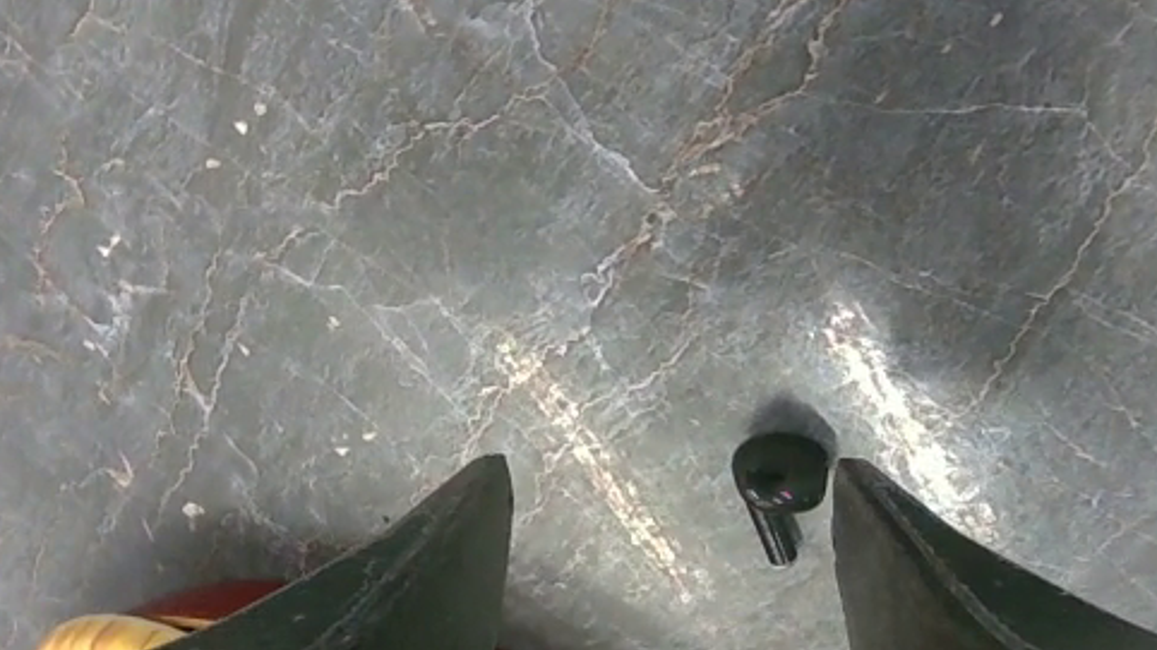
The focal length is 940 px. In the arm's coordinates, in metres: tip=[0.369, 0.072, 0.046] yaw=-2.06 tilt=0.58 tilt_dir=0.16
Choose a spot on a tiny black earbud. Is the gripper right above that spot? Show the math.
Tiny black earbud: pixel (776, 468)
Going straight down, the gripper lands at: (740, 384)
Offset right in the picture ≈ 0.010 m
Offset up in the picture ≈ -0.012 m
Picture right, in the arm's axes = (cos(yaw), sin(yaw)) = (cos(-2.06), sin(-2.06)) = (-0.470, -0.883)
Picture up, in the arm's axes = (-sin(yaw), cos(yaw)) = (0.883, -0.470)
Move = offset right × picture right + offset up × picture up = 0.010 × (-0.470, -0.883) + (-0.012) × (0.883, -0.470) = (-0.015, -0.003) m
Target = tip + move = (0.369, 0.072) + (-0.015, -0.003) = (0.354, 0.069) m
Distance to move = √((-0.015)² + (-0.003)²) = 0.015 m
Lined up (within 0.02 m)? 0.015 < 0.02, so yes
